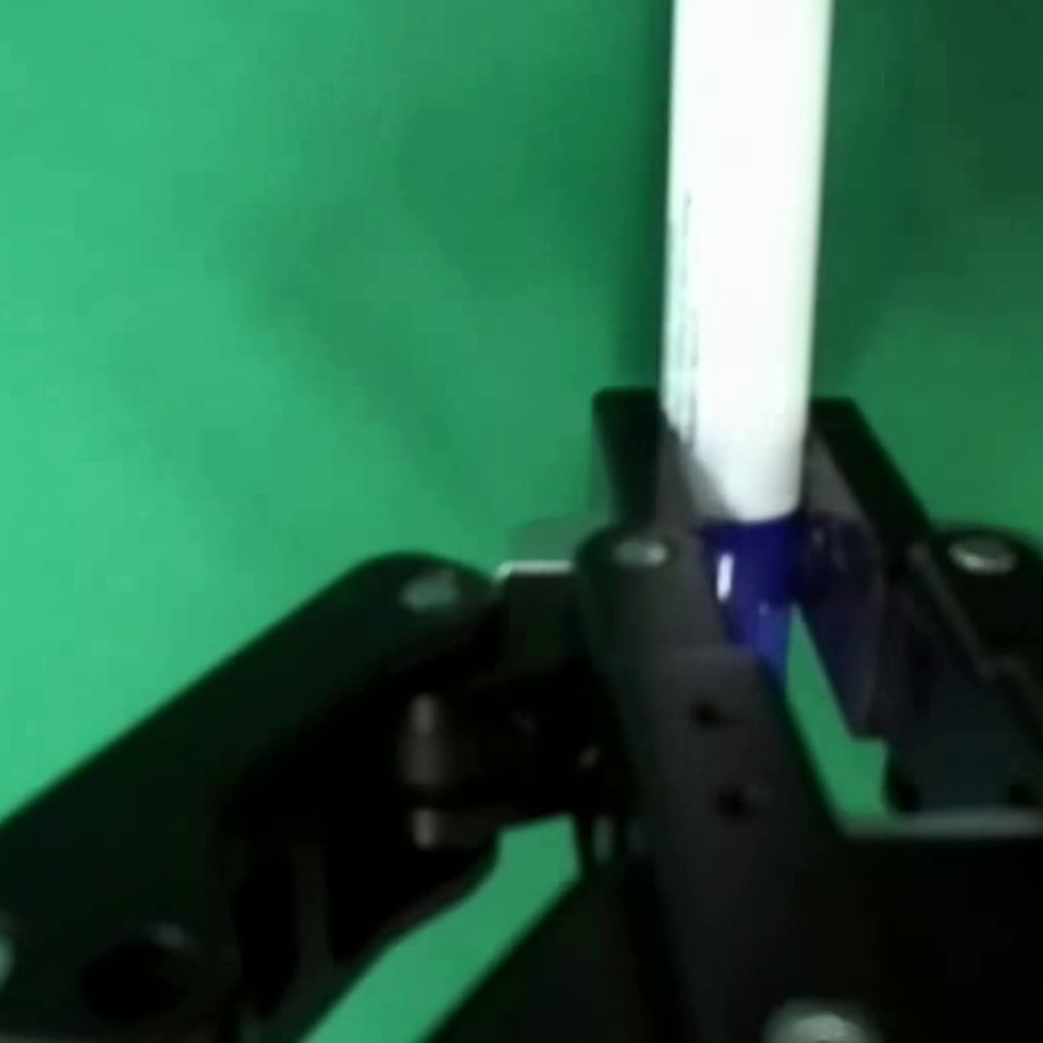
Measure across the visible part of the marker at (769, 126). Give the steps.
Actual span ~ 1.5 cm
Edges: (672, 122), (823, 129)
Apparent span = sqrt((823 - 672)**2 + (129 - 122)**2) = 151 px
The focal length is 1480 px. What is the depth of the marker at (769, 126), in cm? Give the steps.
Distance = focal length * actual span / apparent span = 1480 * 1.5 / 151 = 14.7 cm
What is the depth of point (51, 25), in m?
0.181
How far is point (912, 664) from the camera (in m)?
0.127
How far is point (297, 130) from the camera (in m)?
0.185
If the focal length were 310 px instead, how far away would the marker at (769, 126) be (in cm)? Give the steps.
Distance = focal length * actual span / apparent span = 310 * 1.5 / 151 = 3.1 cm
